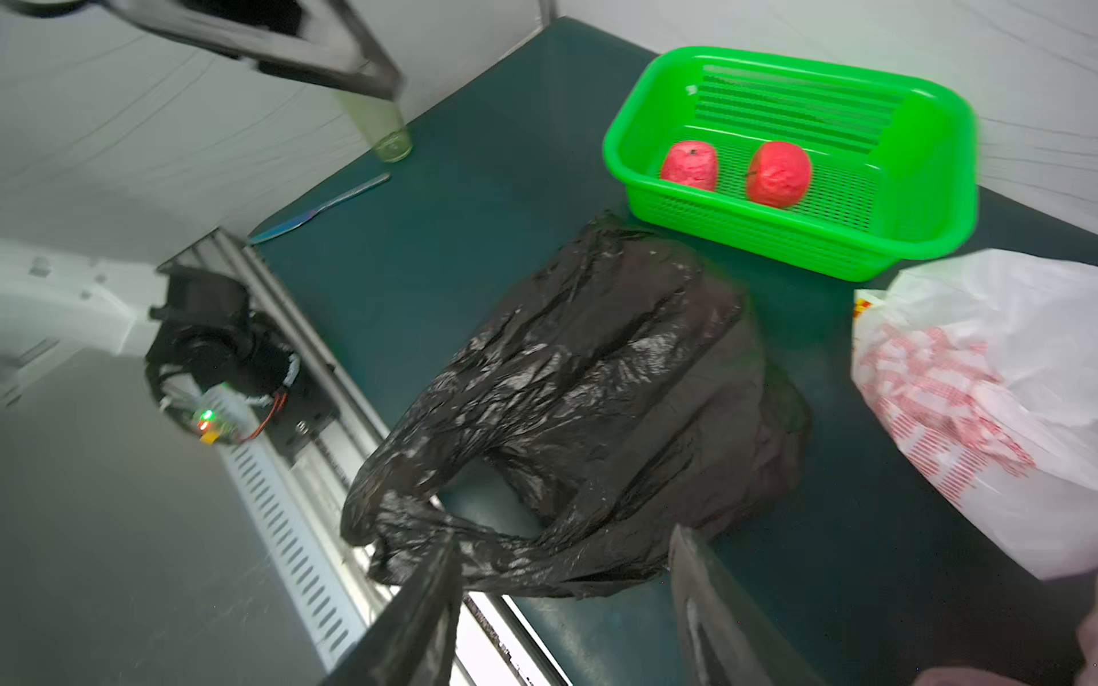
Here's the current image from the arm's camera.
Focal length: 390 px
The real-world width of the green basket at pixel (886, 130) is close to 0.244 m.
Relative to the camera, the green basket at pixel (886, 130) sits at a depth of 0.487 m.
